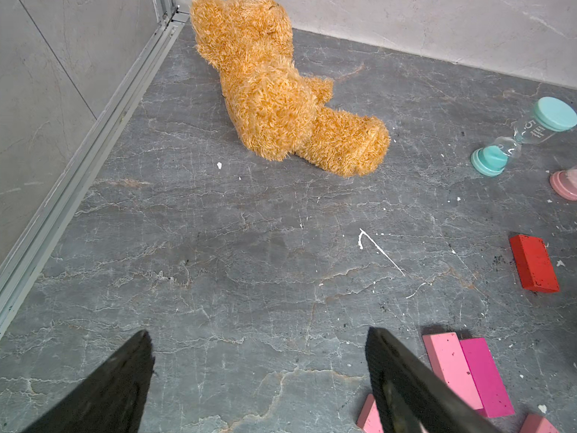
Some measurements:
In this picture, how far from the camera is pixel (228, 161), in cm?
Approx. 32.7 cm
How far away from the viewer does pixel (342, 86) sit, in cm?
Approx. 41.7 cm
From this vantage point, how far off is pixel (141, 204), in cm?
Approx. 28.4 cm
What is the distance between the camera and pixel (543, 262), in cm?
Approx. 32.7 cm
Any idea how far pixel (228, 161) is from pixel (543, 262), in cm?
Approx. 39.6 cm
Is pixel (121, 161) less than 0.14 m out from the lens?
No
